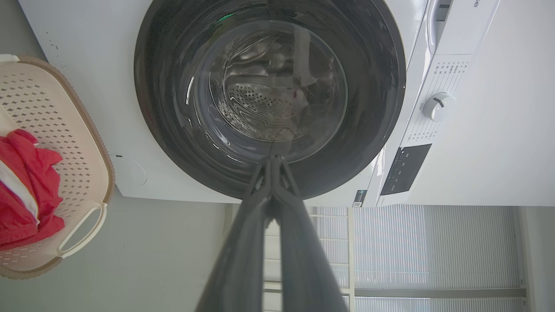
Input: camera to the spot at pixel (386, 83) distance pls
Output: 0.37 m.
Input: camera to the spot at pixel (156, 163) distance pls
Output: 0.54 m.
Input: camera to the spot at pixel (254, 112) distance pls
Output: 0.50 m.
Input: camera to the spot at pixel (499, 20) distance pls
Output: 0.34 m.
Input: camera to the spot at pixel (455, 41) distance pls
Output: 0.36 m.
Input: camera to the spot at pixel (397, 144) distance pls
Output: 0.48 m.
